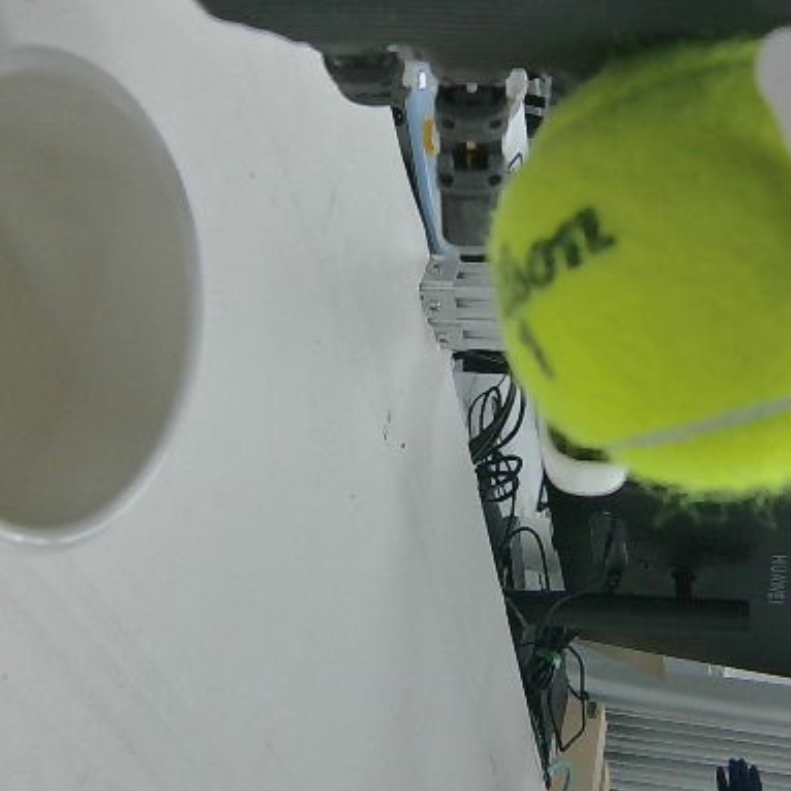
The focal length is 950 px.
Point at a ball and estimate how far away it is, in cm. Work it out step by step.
Location: (690, 337)
Endpoints: (580, 87), (764, 494)
Size in the image = sqrt((764 - 580)^2 + (494 - 87)^2) = 447 px
Physical size ≈ 5.4 cm
Distance from the camera = focal length * physical size / size in the image = 950 * 5.4 / 447 = 11.5 cm
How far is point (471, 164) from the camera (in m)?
0.243
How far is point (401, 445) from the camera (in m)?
0.708
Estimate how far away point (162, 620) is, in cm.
41.5
